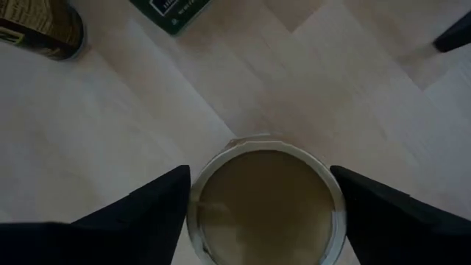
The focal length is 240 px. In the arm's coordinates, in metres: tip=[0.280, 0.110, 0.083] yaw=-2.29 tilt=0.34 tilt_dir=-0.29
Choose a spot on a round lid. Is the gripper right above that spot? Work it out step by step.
Round lid: at (266, 195)
Spot straight below the gripper: (260, 174)
Gap right in the image: about 0.003 m
Gap up in the image: about -0.004 m
Image right, in the arm's axes = (cos(yaw), sin(yaw)) = (cos(-2.29), sin(-2.29)) = (-0.659, -0.752)
Image up, in the arm's axes = (-sin(yaw), cos(yaw)) = (0.752, -0.659)
Move = gap right * image right + gap up * image up = 0.003 * (-0.659, -0.752) + (-0.004) * (0.752, -0.659) = (-0.005, 0.000) m
New position = tip + move = (0.280, 0.110) + (-0.005, 0.000) = (0.275, 0.110) m
Distance to move = sqrt((-0.005)^2 + 0.000^2) = 0.005 m
Lined up (within 0.02 m)? 0.005 < 0.02, so yes
